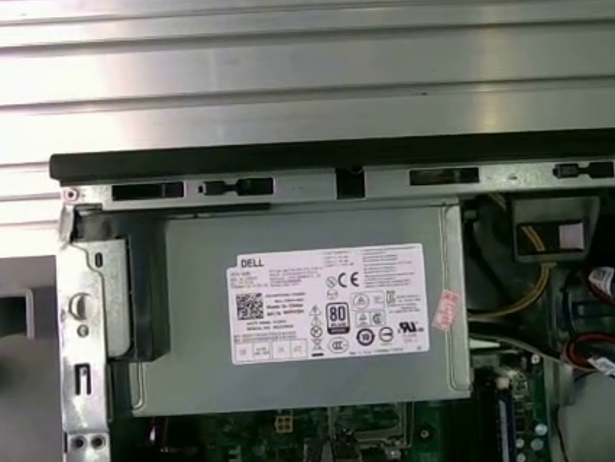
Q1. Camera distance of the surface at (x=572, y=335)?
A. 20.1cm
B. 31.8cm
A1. B

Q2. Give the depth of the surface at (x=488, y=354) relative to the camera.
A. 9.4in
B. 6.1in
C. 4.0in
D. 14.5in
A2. D

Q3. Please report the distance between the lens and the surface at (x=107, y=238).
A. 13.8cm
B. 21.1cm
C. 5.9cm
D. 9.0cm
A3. B

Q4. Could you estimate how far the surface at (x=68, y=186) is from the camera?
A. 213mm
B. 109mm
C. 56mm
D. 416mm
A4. A

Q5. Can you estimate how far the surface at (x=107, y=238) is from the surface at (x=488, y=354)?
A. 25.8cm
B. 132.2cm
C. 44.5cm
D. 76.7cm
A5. A

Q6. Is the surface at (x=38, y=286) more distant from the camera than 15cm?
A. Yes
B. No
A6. A

